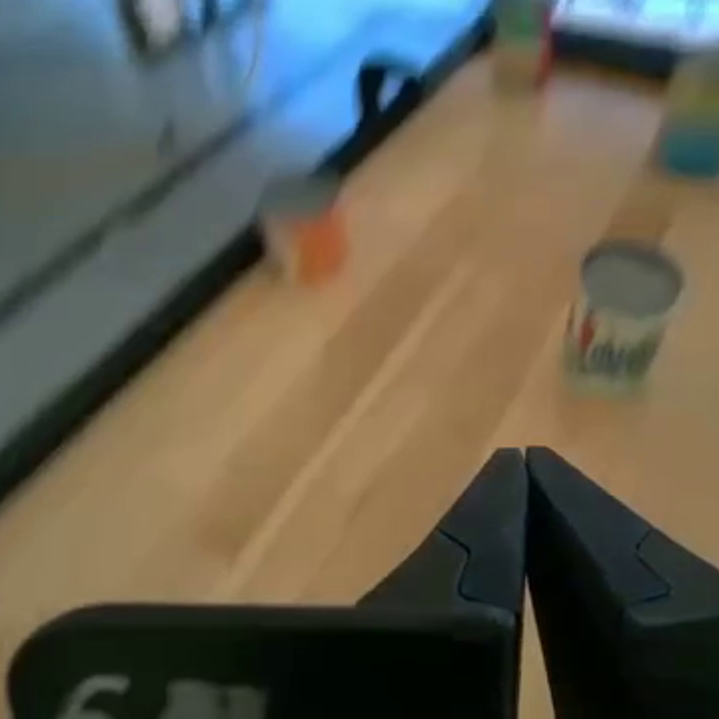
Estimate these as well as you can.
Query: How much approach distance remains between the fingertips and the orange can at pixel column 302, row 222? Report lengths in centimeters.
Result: 38.6 centimeters along the approach axis.
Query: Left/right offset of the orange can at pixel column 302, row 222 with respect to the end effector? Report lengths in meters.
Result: Looks like 0.125 meters to the left.
